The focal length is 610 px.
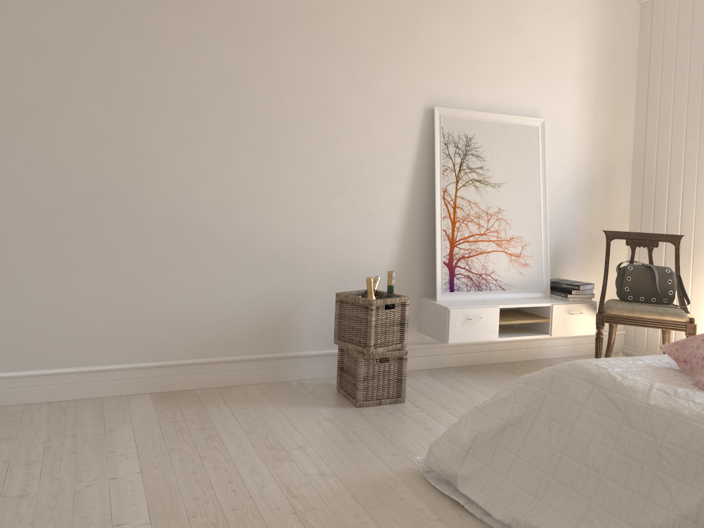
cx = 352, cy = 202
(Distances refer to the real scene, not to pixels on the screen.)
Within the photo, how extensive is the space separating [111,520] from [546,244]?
116 inches

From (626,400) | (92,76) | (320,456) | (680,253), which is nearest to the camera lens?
(626,400)

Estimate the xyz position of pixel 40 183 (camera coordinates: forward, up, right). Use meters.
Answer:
(2.86, 0.09, -1.46)

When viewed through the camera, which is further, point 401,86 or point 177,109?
point 401,86

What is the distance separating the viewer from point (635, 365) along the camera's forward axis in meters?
2.11

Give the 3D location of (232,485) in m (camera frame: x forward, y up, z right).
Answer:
(2.17, -1.01, -0.43)

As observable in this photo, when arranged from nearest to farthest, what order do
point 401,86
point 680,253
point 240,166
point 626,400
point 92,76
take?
point 626,400
point 92,76
point 240,166
point 401,86
point 680,253

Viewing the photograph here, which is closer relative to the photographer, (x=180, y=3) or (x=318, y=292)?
(x=180, y=3)

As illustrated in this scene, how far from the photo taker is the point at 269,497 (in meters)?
2.09

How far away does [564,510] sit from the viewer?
71.6 inches

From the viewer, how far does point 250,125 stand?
10.7 feet

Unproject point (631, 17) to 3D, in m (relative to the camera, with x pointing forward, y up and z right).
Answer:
(4.33, 1.32, 1.99)

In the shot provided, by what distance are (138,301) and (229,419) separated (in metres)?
0.76

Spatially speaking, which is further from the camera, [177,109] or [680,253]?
[680,253]

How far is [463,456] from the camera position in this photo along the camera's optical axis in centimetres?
217

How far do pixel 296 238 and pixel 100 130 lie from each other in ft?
3.78

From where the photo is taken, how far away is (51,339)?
9.51 ft

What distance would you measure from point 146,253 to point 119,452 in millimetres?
994

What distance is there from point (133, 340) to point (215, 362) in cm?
44

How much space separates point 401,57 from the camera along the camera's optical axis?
142 inches

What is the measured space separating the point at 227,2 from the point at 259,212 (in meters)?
1.12

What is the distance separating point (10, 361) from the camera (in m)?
2.83

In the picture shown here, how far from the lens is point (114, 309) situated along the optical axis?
3006 millimetres
